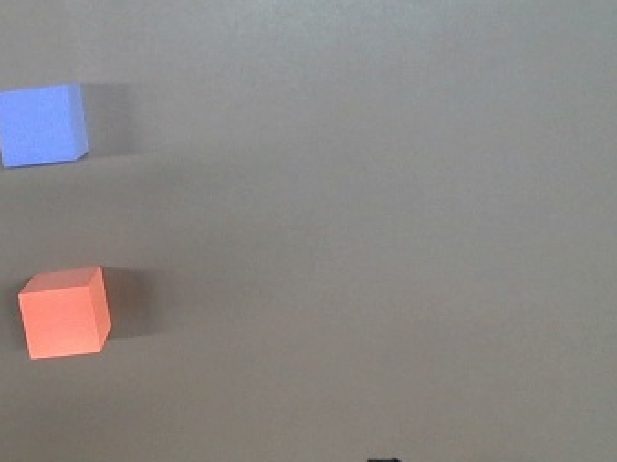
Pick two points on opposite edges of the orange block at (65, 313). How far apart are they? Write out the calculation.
Actual size ~ 7.4 cm
Edge pixels: (59, 271), (71, 354)
Apparent size = sqrt((71 - 59)**2 + (354 - 271)**2) = 84 px
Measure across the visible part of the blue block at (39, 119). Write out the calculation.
Actual size ~ 5.8 cm
Edge pixels: (36, 89), (45, 163)
Apparent size = sqrt((45 - 36)**2 + (163 - 89)**2) = 75 px
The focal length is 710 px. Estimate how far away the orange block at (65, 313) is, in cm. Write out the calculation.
Depth = focal length * actual size / apparent size = 710 * 7.4 / 84 = 62.5 cm
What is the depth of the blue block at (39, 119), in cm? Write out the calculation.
Depth = focal length * actual size / apparent size = 710 * 5.8 / 75 = 54.9 cm
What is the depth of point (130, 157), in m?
0.623
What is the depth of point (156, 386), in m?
0.672
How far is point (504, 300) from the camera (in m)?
0.643
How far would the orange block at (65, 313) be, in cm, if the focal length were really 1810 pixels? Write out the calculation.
Depth = focal length * actual size / apparent size = 1810 * 7.4 / 84 = 159.5 cm
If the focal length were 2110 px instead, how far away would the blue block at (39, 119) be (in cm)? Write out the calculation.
Depth = focal length * actual size / apparent size = 2110 * 5.8 / 75 = 163.2 cm
